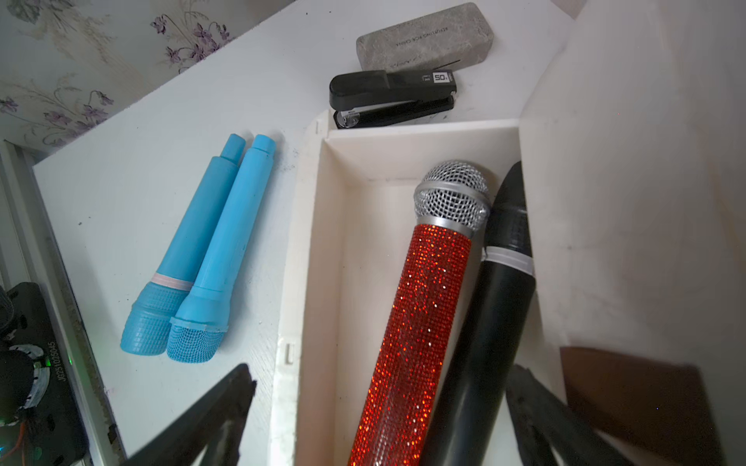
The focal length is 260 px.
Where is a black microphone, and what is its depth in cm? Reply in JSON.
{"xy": [467, 406], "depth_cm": 14.3}
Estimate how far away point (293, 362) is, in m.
0.13
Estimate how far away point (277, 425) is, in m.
0.12
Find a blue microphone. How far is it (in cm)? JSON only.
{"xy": [200, 319], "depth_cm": 24.2}
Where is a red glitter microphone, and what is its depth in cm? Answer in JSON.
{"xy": [452, 202], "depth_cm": 16.5}
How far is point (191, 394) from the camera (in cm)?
26.6
